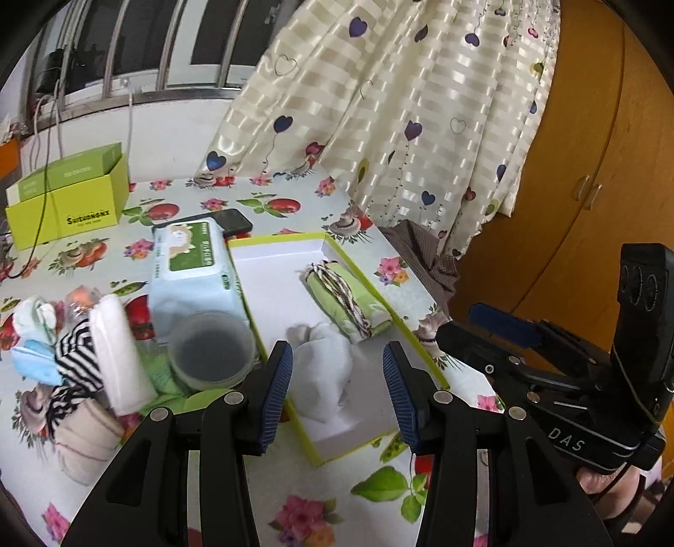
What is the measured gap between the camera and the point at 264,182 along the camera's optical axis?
576 millimetres

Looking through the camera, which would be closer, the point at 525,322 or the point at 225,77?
the point at 525,322

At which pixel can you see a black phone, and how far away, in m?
(232, 221), 0.396 m

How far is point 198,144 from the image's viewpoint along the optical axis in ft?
1.504

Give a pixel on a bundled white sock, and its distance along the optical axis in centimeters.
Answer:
(322,366), 20.9 centimeters

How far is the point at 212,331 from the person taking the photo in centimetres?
19.1

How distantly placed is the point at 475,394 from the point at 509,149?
783 millimetres

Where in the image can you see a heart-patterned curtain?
(400, 114)

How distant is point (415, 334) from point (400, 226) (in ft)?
1.555

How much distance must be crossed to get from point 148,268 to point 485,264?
103.5 centimetres

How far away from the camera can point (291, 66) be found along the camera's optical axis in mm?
397

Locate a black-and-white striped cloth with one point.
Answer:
[80,358]

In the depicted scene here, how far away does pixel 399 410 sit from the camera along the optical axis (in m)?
0.086

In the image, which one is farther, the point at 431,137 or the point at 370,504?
the point at 431,137

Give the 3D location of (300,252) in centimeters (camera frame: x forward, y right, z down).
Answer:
(38.6, -5.2, -4.6)

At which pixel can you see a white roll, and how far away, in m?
[120,354], 0.154 m

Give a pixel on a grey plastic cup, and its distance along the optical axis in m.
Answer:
(211, 349), 0.184 m

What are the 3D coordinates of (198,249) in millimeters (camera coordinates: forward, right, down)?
(239, -141, -34)

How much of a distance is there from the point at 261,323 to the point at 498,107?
0.885 metres

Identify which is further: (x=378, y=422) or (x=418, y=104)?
(x=418, y=104)

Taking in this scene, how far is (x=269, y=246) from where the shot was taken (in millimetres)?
352

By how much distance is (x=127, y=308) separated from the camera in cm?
22.9

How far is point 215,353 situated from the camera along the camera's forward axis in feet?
0.597
